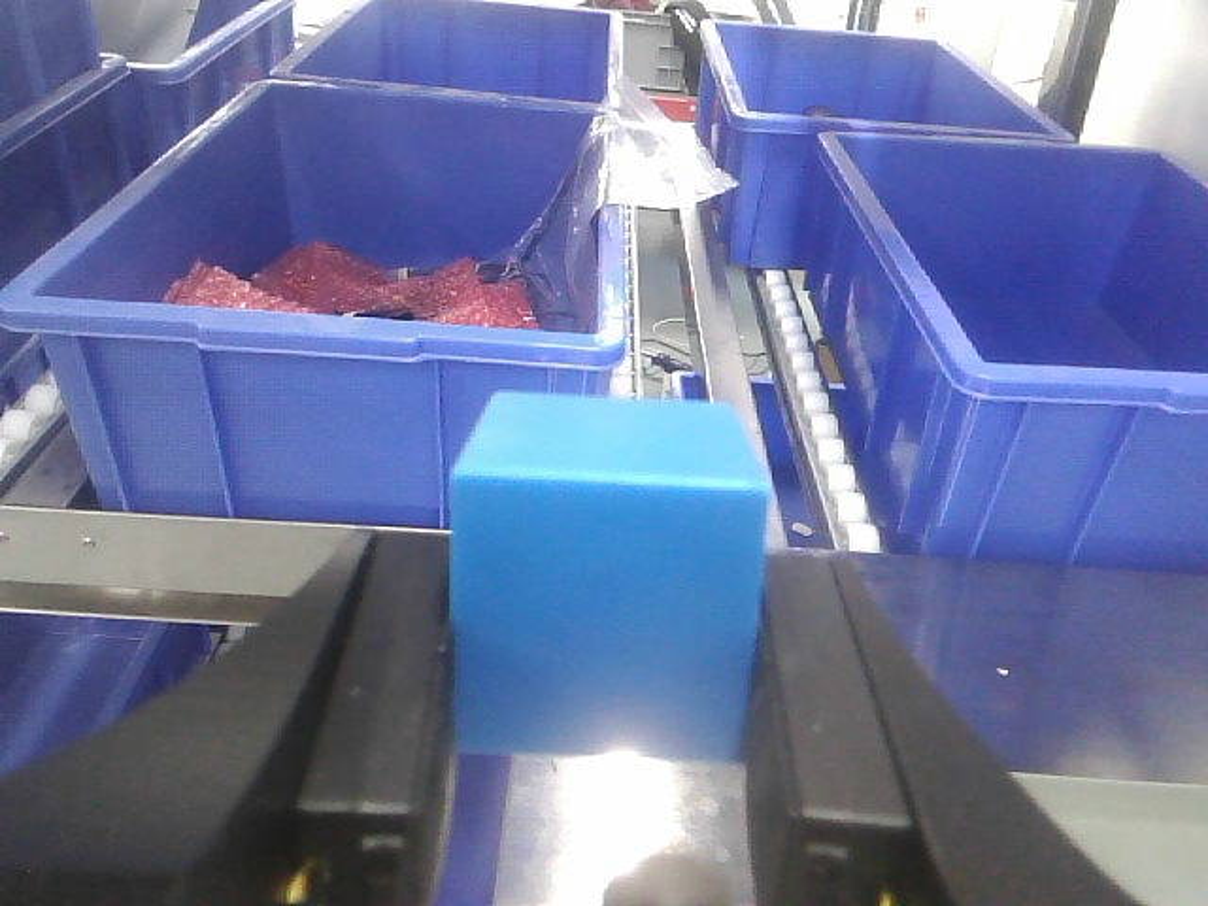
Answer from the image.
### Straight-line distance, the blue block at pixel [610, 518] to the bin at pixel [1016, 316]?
96.4 cm

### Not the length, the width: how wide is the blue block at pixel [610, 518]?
3.3 cm

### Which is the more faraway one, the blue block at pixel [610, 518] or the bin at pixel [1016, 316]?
the bin

